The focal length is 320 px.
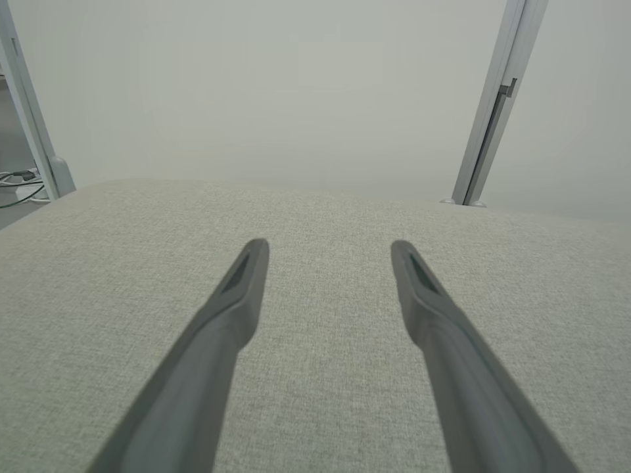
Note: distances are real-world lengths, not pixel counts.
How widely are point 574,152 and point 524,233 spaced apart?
44.1 centimetres

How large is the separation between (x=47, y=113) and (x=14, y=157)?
90.1cm

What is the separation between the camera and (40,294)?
25.9 cm

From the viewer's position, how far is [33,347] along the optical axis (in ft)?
0.714

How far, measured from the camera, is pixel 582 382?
7.58 inches

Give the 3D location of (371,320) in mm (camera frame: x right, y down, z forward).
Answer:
(41, 62, 236)

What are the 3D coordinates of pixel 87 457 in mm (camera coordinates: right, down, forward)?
(-114, 111, 165)

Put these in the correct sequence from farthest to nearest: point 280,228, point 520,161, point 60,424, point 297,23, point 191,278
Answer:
point 520,161 → point 297,23 → point 280,228 → point 191,278 → point 60,424

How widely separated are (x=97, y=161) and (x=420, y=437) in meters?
0.943

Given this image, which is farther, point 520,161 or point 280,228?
point 520,161

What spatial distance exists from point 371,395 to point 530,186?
68.5 cm

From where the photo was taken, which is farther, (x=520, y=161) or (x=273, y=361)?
(x=520, y=161)

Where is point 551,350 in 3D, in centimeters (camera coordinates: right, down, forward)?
(16.4, 8.0, 21.2)

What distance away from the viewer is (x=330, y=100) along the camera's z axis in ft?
2.115

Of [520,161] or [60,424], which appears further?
[520,161]

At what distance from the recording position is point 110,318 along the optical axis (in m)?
0.238

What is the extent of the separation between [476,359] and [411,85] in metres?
0.645

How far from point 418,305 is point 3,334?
28.5 cm

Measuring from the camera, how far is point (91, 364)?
20.7 cm

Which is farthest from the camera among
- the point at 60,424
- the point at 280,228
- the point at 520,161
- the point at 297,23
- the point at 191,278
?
the point at 520,161

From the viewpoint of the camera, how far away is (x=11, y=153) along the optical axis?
1454mm

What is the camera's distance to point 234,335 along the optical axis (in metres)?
0.080

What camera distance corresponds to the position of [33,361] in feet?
0.686
